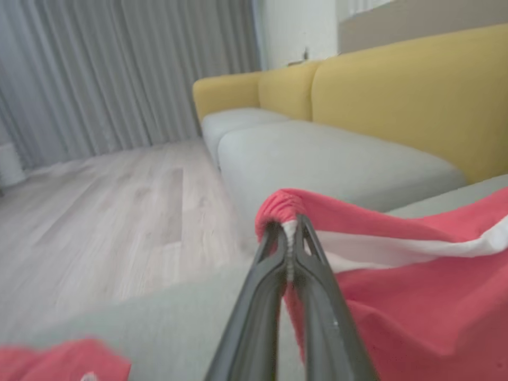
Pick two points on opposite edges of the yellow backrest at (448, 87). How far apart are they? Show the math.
True size ≈ 42.6 cm
Edges: (439, 35), (462, 170)
Apparent size = √((462 - 439)² + (170 - 35)²) = 137 px
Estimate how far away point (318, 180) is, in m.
0.653
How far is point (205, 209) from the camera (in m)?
1.397
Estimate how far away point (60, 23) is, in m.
2.518
